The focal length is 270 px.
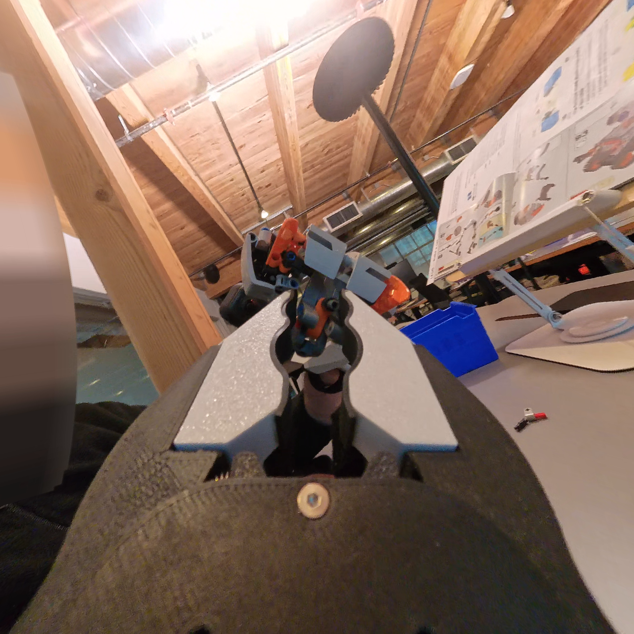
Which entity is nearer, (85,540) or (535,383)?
(85,540)

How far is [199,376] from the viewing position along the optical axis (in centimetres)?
8.0

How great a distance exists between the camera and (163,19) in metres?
1.26

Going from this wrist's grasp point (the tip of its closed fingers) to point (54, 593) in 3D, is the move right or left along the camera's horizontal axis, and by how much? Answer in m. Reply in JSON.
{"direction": "left", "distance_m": 0.042}

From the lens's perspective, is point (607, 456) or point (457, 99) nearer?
point (607, 456)

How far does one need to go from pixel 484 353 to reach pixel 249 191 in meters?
4.33

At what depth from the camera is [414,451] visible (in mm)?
62

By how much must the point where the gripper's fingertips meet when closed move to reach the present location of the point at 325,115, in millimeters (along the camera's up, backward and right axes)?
(979, -1161, 39)

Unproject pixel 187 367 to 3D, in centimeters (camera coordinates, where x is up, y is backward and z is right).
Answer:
(-14.1, -74.9, -36.4)

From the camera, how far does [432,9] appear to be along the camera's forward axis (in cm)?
292.1

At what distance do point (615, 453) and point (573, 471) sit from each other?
3.3 cm

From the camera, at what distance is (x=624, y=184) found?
10.39 inches

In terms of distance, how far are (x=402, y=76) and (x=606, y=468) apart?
474.6 centimetres

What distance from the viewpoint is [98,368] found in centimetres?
330.8

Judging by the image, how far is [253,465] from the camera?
58 millimetres

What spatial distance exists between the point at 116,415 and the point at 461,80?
206.18 inches

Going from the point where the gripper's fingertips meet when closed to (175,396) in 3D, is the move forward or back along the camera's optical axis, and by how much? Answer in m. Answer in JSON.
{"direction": "back", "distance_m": 0.079}

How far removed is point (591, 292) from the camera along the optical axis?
0.52m

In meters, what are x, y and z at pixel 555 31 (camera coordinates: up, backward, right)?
(4.539, -4.235, 3.793)

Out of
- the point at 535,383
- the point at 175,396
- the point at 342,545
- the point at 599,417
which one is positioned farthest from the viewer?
the point at 535,383

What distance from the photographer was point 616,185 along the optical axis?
10.54 inches

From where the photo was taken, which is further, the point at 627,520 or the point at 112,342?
the point at 112,342

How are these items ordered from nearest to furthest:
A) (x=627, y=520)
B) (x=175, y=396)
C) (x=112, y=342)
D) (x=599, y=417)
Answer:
(x=175, y=396), (x=627, y=520), (x=599, y=417), (x=112, y=342)

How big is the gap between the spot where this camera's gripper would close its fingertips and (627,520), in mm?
234

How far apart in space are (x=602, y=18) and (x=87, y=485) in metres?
0.84

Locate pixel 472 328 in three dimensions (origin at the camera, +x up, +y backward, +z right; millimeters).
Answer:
(-21, -467, 272)

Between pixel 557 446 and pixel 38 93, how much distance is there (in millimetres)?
1442
